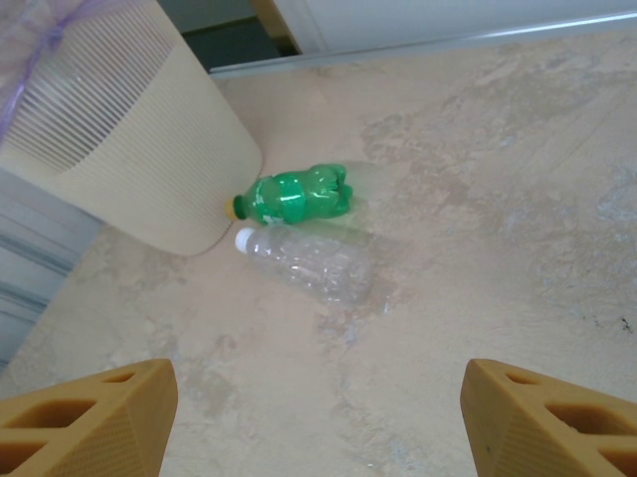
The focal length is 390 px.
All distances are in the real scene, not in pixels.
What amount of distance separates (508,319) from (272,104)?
493 mm

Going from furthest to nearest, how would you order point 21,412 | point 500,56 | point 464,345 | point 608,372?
point 500,56, point 464,345, point 608,372, point 21,412

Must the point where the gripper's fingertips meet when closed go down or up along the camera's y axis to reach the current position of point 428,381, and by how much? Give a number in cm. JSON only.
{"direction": "down", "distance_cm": 8.7}

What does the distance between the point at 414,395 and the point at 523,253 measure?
0.506 ft

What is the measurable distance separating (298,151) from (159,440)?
496 mm

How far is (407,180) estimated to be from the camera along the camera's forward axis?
0.441 meters

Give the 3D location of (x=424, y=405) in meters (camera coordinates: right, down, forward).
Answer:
(0.088, 0.138, 0.316)

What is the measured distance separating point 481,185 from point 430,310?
5.55 inches

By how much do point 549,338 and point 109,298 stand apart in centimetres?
56.2

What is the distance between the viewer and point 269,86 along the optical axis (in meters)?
0.680

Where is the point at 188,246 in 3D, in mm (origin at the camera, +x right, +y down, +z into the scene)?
(-170, 14, 522)

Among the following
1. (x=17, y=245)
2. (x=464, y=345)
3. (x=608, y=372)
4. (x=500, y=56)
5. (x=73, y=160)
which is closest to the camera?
(x=608, y=372)

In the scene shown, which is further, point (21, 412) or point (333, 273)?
point (333, 273)

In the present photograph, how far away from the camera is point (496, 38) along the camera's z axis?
50.0cm

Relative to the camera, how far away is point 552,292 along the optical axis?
316mm

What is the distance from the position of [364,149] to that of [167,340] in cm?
34.3

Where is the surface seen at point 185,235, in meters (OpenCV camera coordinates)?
(-0.167, -0.001, 0.502)

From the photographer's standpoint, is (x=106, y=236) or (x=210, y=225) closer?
(x=210, y=225)

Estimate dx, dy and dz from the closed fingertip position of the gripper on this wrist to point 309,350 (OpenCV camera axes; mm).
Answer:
(-8, 80, 295)

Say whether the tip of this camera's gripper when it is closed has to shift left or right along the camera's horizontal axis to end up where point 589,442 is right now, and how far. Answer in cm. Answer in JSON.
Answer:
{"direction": "right", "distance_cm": 4.0}

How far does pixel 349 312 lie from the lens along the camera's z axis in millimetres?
389

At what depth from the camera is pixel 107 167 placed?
39.3 cm

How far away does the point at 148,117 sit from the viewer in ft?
1.310

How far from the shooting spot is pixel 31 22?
0.998ft

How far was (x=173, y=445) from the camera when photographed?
0.403 metres

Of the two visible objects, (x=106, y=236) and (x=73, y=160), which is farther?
(x=106, y=236)

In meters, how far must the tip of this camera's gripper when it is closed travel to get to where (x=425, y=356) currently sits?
0.269
